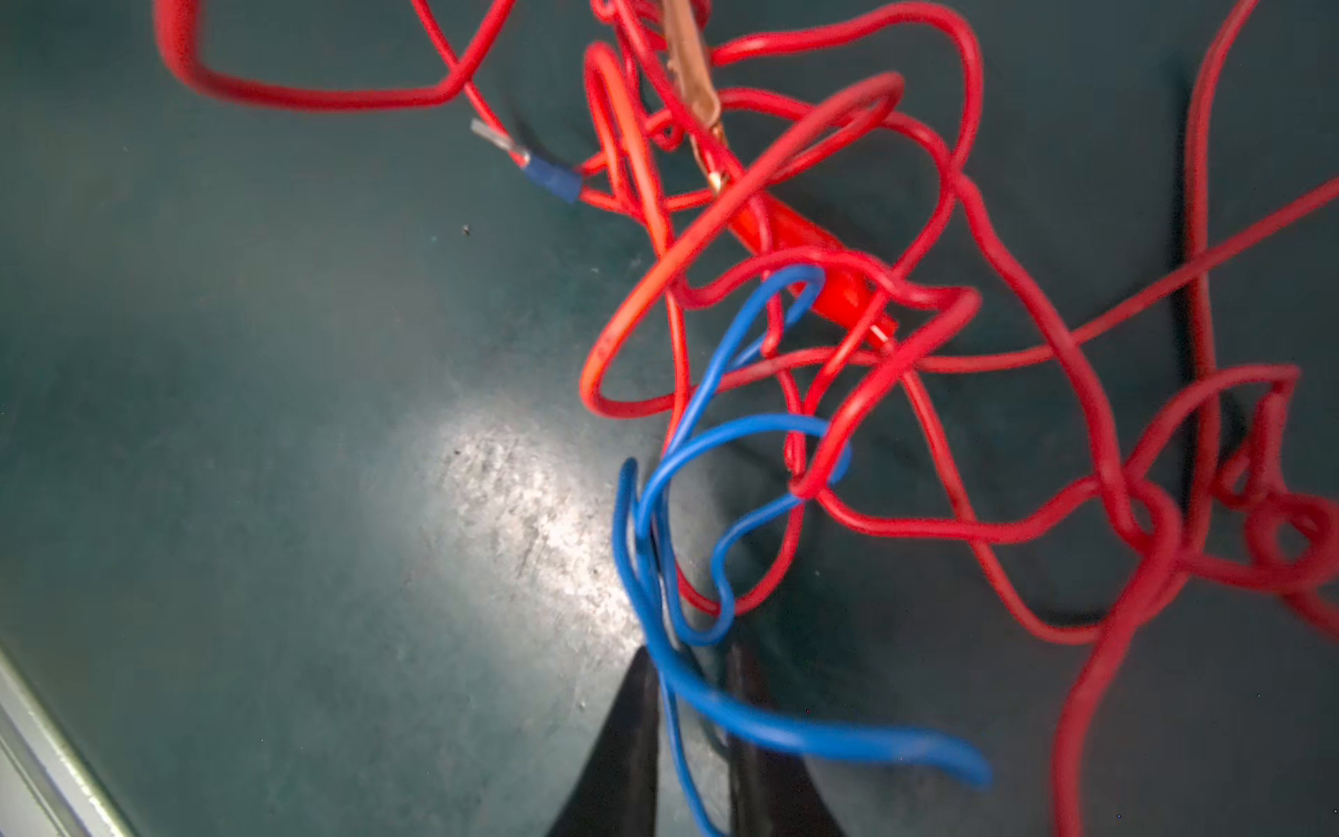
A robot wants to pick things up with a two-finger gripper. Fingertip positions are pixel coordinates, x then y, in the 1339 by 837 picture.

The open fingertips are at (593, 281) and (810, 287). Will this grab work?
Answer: No

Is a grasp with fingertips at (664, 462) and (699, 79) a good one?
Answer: Yes

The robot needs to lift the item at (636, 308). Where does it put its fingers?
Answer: [[657, 493], [692, 59]]

